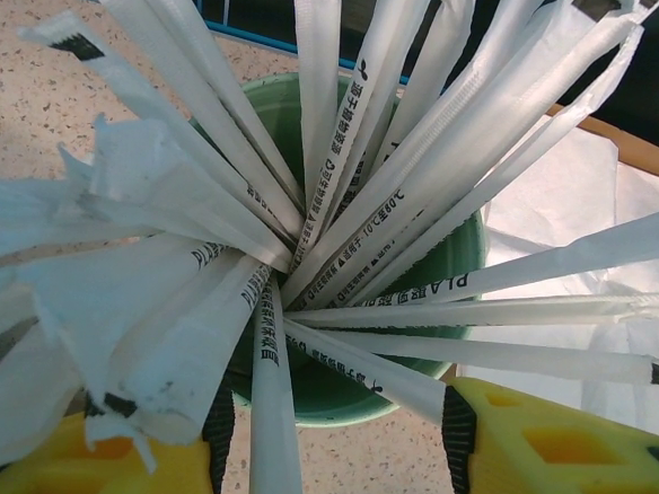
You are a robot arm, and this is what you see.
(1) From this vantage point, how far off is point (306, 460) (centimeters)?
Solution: around 26.2 centimeters
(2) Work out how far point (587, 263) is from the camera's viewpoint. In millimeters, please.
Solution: around 107 millimeters
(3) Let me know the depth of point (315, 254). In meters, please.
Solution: around 0.166 meters
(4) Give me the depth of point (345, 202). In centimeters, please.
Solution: around 16.0 centimeters
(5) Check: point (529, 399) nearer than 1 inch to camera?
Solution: no
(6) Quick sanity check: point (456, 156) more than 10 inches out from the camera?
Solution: no
